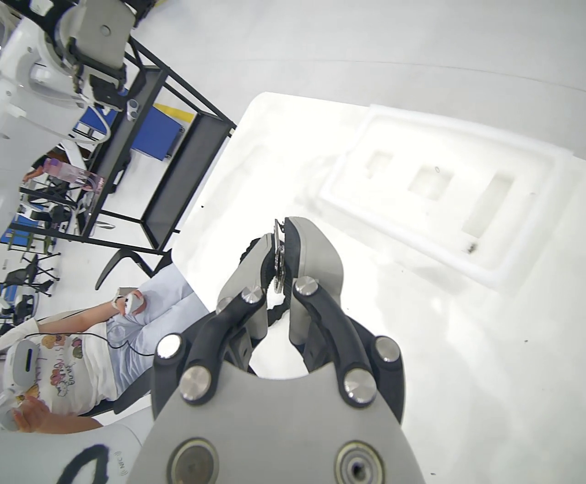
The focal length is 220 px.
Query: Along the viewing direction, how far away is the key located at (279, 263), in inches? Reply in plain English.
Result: In this image, the depth of the key located at (279, 263) is roughly 4.4 inches.
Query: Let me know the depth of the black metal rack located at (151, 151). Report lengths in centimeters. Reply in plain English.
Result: The black metal rack located at (151, 151) is at a depth of 203.5 centimeters.
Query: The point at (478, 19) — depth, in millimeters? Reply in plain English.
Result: The point at (478, 19) is at a depth of 884 millimeters.
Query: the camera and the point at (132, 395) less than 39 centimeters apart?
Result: No.
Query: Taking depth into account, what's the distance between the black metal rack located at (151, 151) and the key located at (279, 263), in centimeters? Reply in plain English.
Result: The direct distance between the black metal rack located at (151, 151) and the key located at (279, 263) works out to 243.7 centimeters.
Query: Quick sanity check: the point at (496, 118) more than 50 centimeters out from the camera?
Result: Yes.
